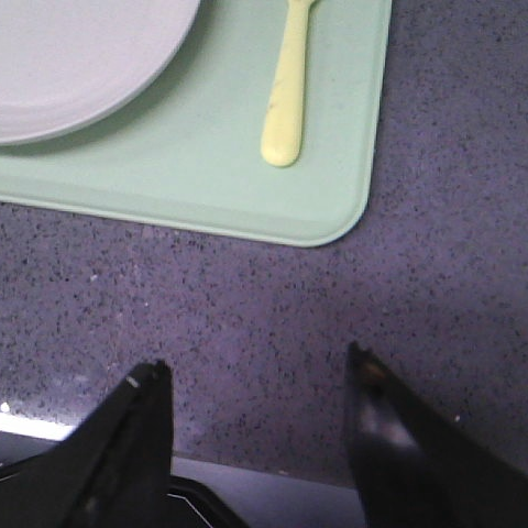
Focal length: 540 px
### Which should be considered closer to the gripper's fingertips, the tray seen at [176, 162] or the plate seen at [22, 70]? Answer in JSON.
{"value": "tray"}

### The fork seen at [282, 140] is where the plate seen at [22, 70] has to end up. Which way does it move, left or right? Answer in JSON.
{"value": "right"}

